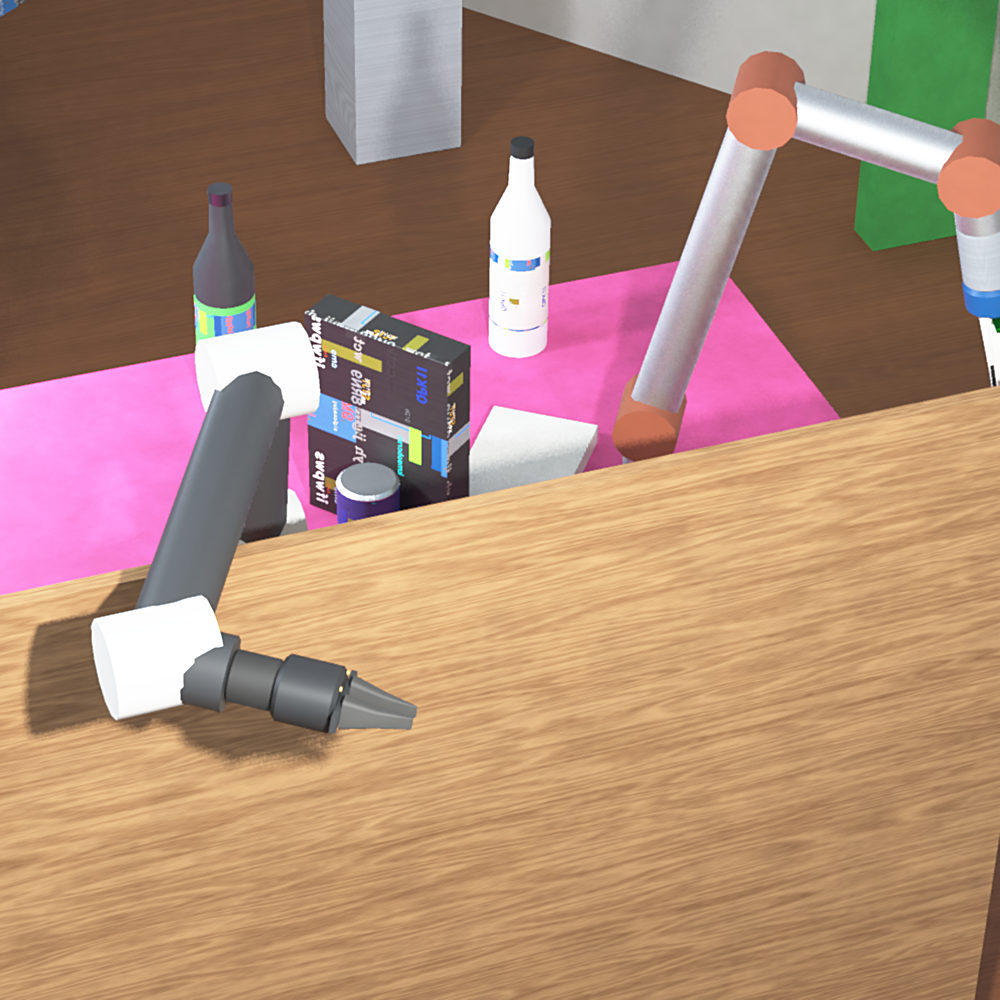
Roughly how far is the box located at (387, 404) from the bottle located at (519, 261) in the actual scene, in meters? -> 0.42 m.
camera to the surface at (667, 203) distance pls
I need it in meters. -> 6.01 m.
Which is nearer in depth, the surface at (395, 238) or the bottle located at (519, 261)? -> The bottle located at (519, 261).
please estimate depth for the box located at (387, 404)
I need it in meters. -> 3.61 m.
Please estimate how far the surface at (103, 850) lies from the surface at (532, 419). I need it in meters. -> 0.91 m.
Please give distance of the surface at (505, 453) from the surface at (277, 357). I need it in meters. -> 0.68 m.
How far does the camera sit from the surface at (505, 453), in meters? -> 3.82 m.
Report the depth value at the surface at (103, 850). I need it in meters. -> 3.25 m.
